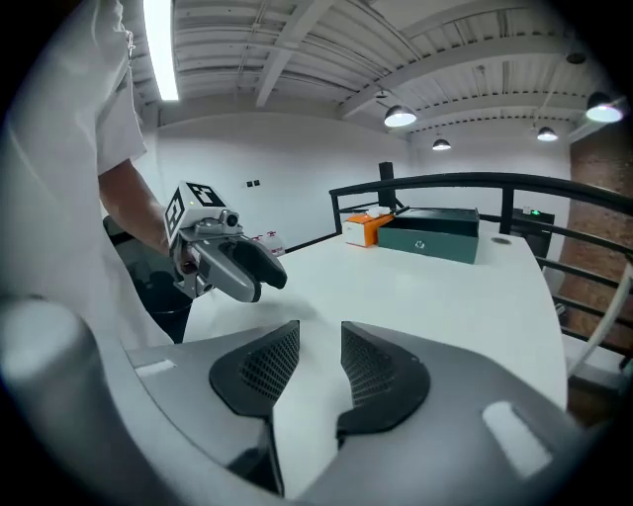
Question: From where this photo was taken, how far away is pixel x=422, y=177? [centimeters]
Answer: 75.1 cm

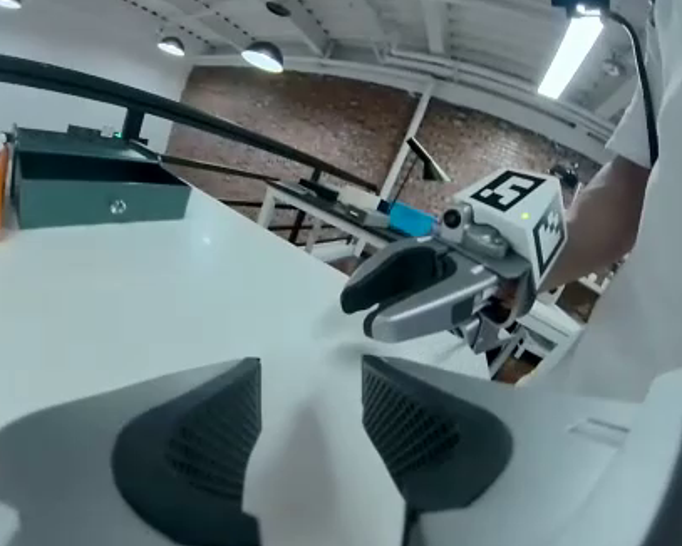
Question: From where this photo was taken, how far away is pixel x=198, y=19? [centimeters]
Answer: 233.9 cm

